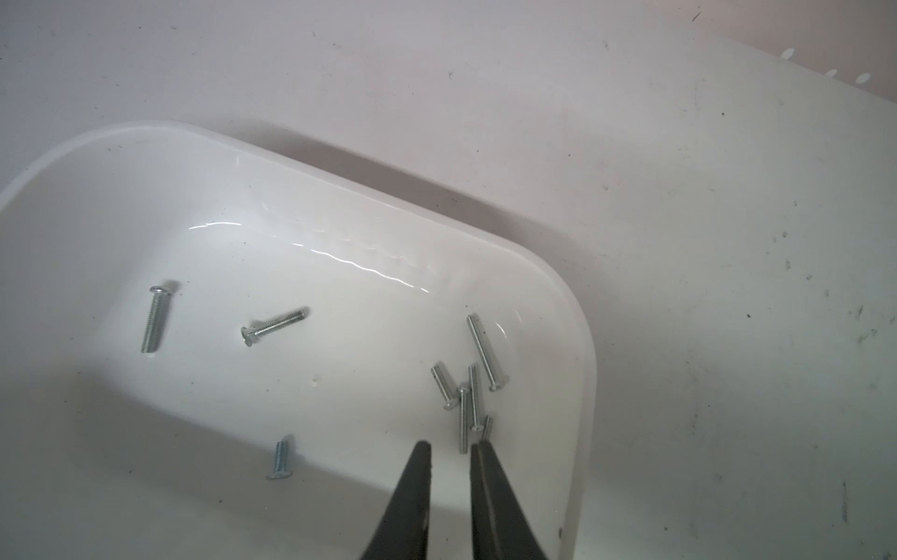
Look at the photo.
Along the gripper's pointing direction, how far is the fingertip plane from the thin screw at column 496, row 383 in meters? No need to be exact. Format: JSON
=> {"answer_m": 0.08}
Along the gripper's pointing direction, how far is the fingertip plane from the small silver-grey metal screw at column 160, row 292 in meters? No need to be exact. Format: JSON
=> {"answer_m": 0.09}
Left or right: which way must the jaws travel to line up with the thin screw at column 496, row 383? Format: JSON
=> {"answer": "right"}
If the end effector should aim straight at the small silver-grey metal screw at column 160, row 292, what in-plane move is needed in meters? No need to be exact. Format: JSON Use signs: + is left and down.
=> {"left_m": 0.16, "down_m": 0.00}
